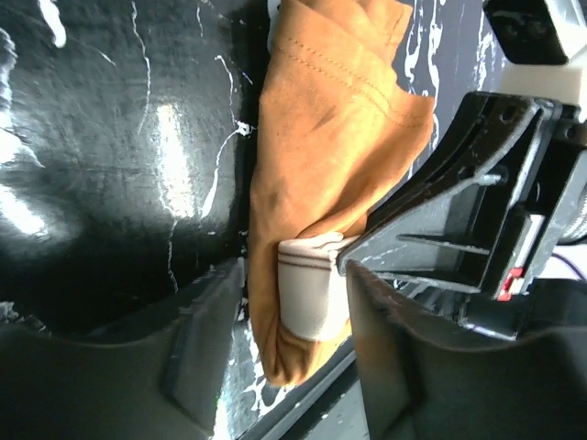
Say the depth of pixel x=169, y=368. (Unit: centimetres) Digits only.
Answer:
7.5
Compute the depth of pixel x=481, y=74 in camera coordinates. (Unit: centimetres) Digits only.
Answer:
36.9
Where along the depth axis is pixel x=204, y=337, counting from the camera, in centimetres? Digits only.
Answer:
10.2
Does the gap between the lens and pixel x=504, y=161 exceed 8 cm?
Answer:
Yes.
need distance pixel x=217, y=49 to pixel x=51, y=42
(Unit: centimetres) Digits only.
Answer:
5.3
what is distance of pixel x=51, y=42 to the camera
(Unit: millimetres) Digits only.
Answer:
90
